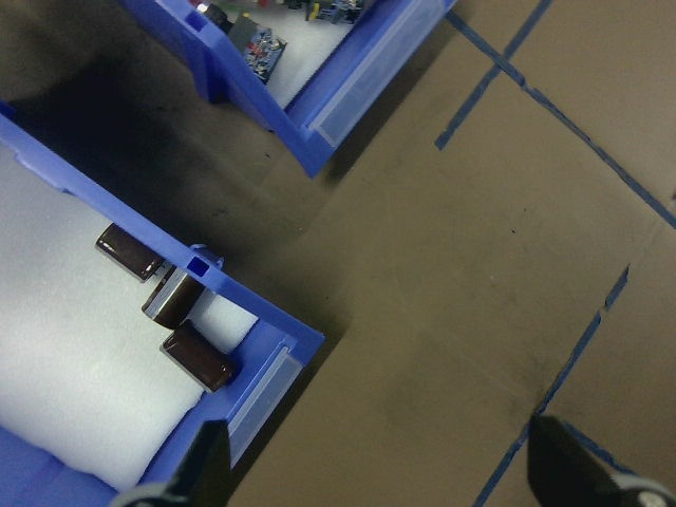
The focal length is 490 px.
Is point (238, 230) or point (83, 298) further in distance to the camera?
point (238, 230)

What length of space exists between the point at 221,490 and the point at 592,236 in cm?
45.3

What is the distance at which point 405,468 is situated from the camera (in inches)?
17.61

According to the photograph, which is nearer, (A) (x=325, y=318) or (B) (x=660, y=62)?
(A) (x=325, y=318)

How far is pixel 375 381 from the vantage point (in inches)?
17.32

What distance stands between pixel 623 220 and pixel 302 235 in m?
0.324

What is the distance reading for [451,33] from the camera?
17.56 inches

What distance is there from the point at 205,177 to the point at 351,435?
0.258 metres

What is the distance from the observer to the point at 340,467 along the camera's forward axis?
43.5 cm

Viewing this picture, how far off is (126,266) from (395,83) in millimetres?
273

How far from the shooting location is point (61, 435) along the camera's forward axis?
36.0 centimetres

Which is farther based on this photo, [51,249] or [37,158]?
[51,249]

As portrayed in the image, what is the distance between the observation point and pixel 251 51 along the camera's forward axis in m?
0.376

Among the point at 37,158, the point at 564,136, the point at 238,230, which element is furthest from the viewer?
the point at 564,136

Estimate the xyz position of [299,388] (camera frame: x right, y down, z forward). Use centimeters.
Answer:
(-3.7, 11.8, 42.6)

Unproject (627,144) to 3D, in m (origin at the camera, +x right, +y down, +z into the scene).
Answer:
(0.286, -0.109, 0.487)

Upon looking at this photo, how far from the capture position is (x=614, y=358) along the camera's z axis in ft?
1.608

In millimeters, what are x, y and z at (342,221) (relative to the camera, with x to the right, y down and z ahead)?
(0, -28, 430)

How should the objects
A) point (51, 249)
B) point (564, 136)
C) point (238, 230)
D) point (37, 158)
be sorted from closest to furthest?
1. point (37, 158)
2. point (51, 249)
3. point (238, 230)
4. point (564, 136)

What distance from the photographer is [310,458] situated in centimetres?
42.9

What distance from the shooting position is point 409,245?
1.455ft

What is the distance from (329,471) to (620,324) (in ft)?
1.054

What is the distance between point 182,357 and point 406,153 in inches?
10.04
